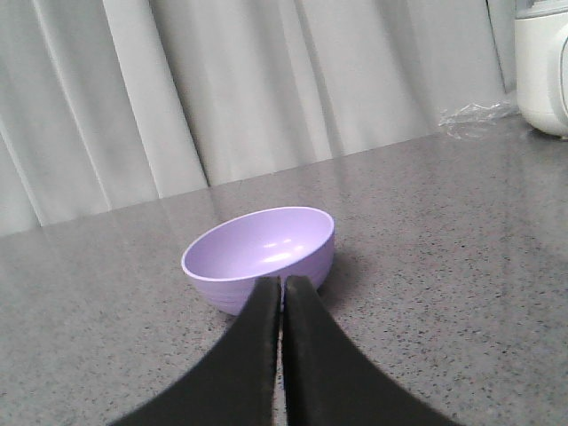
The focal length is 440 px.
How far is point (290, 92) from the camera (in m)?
0.79
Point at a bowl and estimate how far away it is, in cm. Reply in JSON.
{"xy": [260, 255], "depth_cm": 42.9}
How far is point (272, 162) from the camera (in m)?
0.82
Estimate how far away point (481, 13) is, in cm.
74.2
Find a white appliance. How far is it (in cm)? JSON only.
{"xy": [541, 61], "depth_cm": 56.0}
